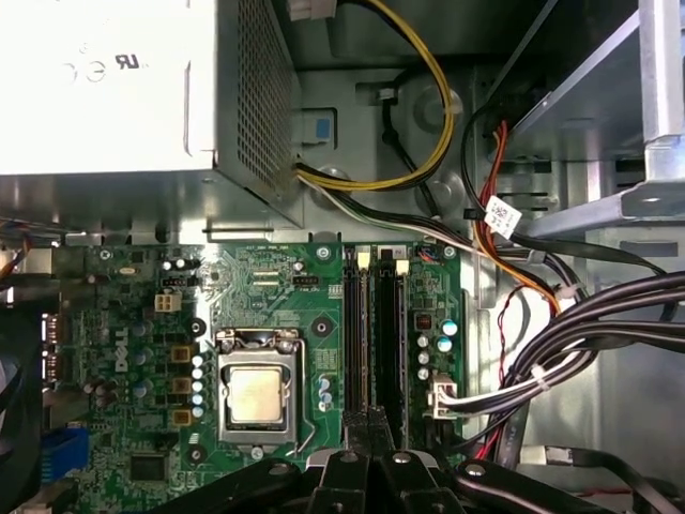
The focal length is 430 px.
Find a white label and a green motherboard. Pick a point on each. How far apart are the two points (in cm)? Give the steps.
White label: at (503, 218), depth ≈ 16.4 cm
Green motherboard: at (219, 358), depth ≈ 24.4 cm
Gap across the image ≈ 15.1 cm
Depth gap = 24.4 - 16.4 = 8.0 cm
Straight-line distance = sqrt(gap across the image^2 + depth gap^2) = sqrt(15.1^2 + 8.0^2) = 17.1 cm
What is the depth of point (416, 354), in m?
0.239
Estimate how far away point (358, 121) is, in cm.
26.0
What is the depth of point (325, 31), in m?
0.216
